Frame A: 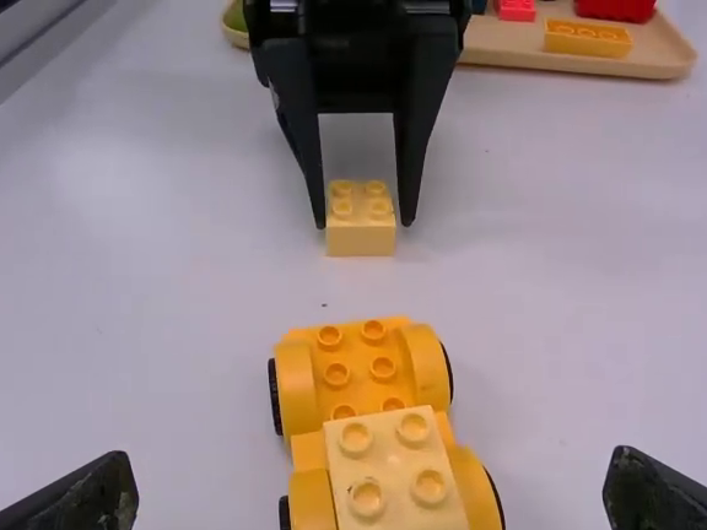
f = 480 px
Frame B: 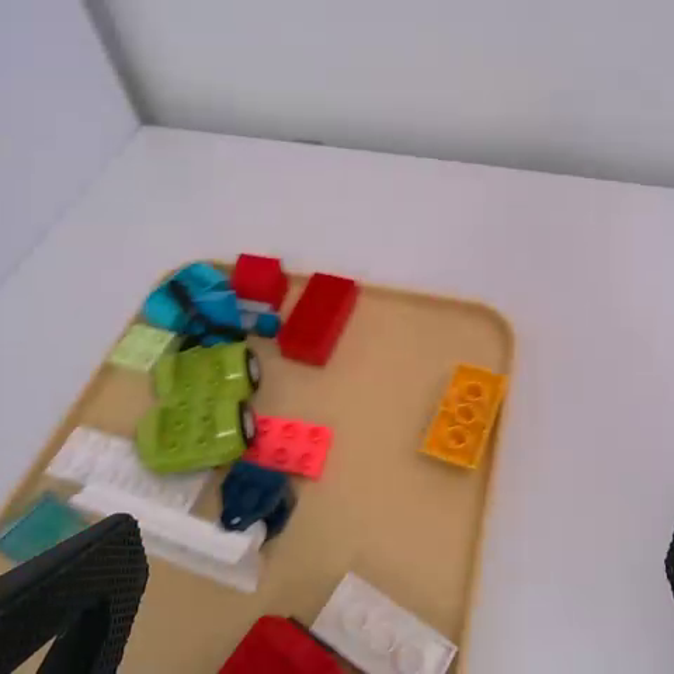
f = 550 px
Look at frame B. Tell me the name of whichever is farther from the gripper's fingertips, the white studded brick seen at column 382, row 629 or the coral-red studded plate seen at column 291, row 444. the coral-red studded plate
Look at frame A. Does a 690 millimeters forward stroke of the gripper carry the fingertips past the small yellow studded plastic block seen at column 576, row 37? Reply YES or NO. YES
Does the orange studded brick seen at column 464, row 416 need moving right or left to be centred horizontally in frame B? left
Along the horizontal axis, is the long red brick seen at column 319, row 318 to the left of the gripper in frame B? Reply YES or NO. YES
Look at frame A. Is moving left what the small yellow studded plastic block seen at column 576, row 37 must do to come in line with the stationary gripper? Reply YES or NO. YES
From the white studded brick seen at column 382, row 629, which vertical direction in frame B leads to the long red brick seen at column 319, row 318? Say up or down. up
